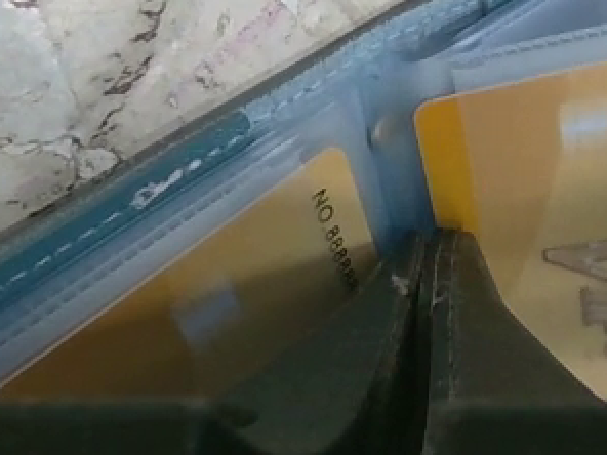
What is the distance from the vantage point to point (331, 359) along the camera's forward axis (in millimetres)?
92

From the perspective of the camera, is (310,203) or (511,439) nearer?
(511,439)

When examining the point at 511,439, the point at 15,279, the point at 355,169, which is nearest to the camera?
the point at 511,439

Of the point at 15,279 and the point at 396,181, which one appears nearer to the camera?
the point at 15,279

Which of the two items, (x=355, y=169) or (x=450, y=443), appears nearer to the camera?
(x=450, y=443)

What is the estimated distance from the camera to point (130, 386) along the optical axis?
123 millimetres

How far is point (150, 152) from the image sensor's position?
0.386ft

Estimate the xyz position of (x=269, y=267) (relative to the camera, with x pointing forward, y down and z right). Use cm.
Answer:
(12.9, 0.5, -0.4)

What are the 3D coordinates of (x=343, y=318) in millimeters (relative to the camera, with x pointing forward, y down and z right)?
(105, 10, 5)

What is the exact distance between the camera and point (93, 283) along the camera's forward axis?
0.378 feet

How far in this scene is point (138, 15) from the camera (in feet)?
0.361

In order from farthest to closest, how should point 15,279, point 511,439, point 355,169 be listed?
point 355,169
point 15,279
point 511,439

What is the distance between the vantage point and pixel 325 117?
127mm

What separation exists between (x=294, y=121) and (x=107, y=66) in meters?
0.026

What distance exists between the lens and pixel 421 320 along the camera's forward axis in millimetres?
107

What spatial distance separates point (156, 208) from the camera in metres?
0.117

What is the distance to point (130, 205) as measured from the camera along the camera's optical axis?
0.115 metres

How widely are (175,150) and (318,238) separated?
0.027 meters

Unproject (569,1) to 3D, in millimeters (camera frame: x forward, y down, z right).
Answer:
(145, -39, 45)

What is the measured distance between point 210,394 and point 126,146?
0.123 feet

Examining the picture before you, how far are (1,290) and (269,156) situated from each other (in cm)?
3.6
